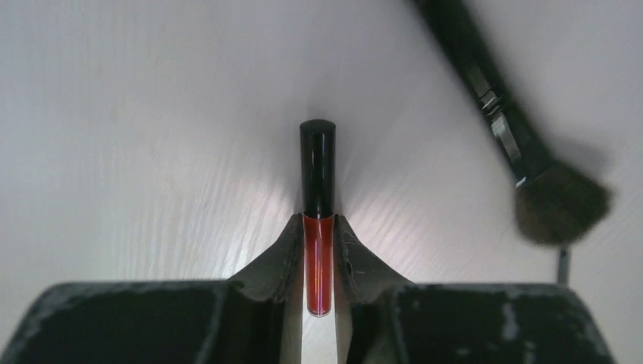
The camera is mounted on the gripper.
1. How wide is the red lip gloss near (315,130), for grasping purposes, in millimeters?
approximately 12 millimeters
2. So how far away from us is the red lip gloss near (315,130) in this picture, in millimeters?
approximately 118 millimeters
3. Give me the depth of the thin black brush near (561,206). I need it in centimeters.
approximately 12.7 centimeters
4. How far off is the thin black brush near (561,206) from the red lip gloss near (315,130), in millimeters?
approximately 101 millimeters
